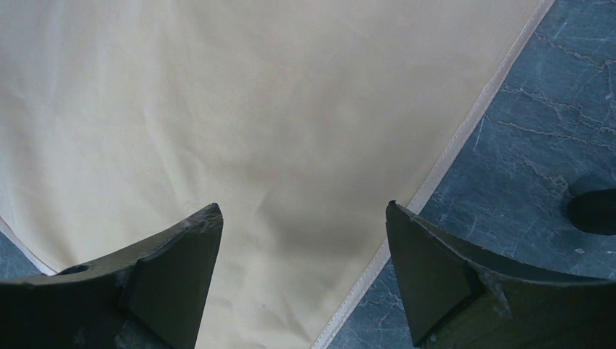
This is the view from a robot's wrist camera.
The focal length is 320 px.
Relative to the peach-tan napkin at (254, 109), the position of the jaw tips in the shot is lower.
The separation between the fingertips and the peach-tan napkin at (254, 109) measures 74 mm.
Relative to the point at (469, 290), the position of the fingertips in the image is higher.
